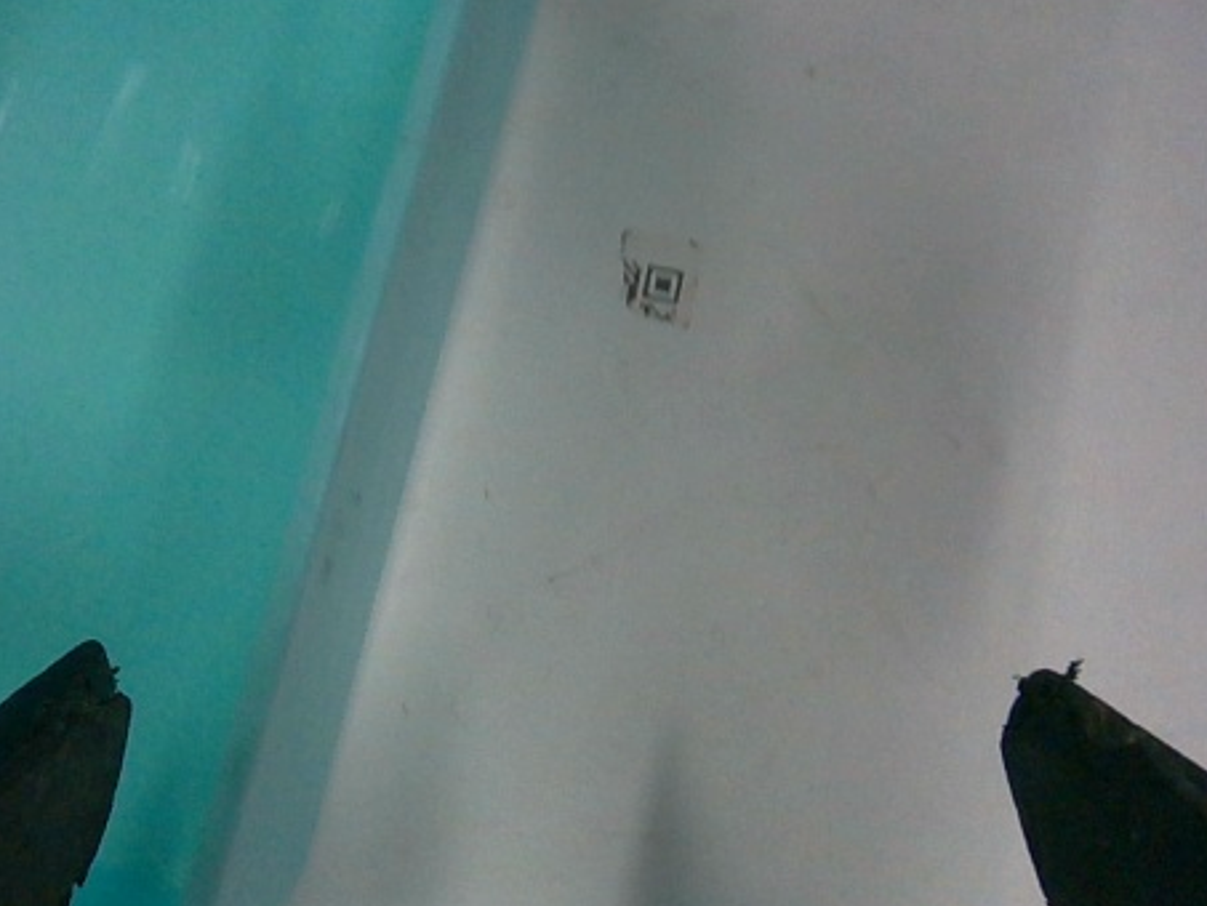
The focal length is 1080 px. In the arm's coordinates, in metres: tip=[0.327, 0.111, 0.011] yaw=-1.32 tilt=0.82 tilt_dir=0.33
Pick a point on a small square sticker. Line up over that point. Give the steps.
Small square sticker: at (659, 283)
Going straight down, the gripper lands at: (565, 717)
Gap right in the image ≈ 0.020 m
Gap up in the image ≈ 0.088 m
Image right, in the arm's axes = (cos(yaw), sin(yaw)) = (cos(-1.32), sin(-1.32)) = (0.248, -0.969)
Image up, in the arm's axes = (-sin(yaw), cos(yaw)) = (0.969, 0.248)
Move = gap right × image right + gap up × image up = 0.020 × (0.248, -0.969) + 0.088 × (0.969, 0.248) = (0.090, 0.002) m
New position = tip + move = (0.327, 0.111) + (0.090, 0.002) = (0.417, 0.113) m
Distance to move = √(0.090² + 0.002²) = 0.090 m
Already lined up (within 0.02 m)? 0.090 ≥ 0.02, so no
